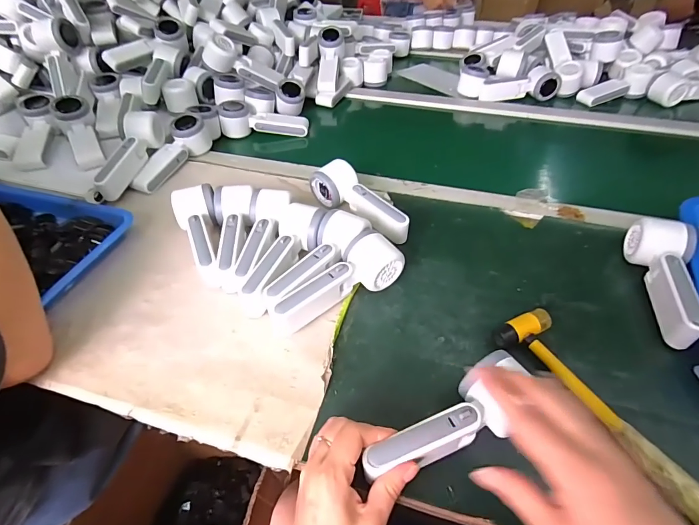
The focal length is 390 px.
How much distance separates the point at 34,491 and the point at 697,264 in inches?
33.04

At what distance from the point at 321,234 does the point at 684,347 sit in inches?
16.24

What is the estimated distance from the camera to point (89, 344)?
16.65 inches

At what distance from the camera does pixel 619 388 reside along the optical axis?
1.250ft

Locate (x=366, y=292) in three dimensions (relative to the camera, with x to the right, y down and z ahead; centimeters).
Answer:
(2.1, 3.7, 47.3)

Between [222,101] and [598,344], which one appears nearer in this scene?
[598,344]

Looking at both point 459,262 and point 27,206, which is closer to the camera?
point 459,262

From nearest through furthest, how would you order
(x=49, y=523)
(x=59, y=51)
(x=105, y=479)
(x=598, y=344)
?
(x=598, y=344) < (x=49, y=523) < (x=105, y=479) < (x=59, y=51)

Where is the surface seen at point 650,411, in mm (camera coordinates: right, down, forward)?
(283, 140, 362)

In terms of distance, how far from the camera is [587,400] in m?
0.351

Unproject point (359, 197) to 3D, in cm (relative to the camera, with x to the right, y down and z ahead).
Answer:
(1.4, -9.2, 54.2)

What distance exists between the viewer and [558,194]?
7.252 feet

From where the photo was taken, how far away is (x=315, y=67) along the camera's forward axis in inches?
34.49

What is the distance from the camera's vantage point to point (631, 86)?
857 millimetres

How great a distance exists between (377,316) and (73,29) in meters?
0.794

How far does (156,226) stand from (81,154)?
191 millimetres

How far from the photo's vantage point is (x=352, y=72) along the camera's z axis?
90.1 cm

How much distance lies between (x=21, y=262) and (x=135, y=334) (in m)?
0.130

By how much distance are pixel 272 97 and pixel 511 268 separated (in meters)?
0.584

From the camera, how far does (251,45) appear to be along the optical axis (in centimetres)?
86.3

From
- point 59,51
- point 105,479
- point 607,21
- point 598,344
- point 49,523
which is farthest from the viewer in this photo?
point 607,21

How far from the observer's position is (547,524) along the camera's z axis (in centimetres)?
22.2

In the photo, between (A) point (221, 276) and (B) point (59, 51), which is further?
(B) point (59, 51)
